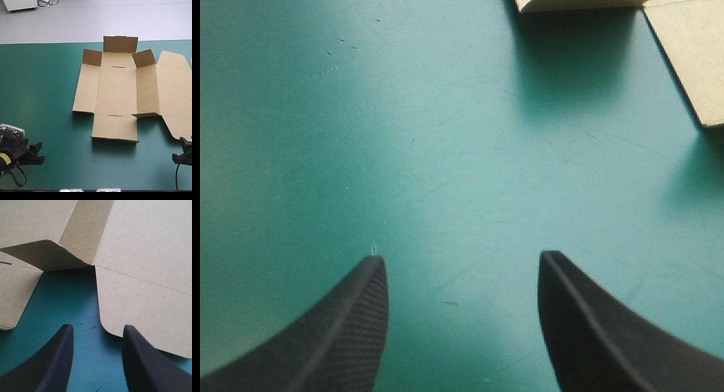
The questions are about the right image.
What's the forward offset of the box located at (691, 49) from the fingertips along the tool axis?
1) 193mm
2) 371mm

1

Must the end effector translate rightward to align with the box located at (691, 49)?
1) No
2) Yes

2

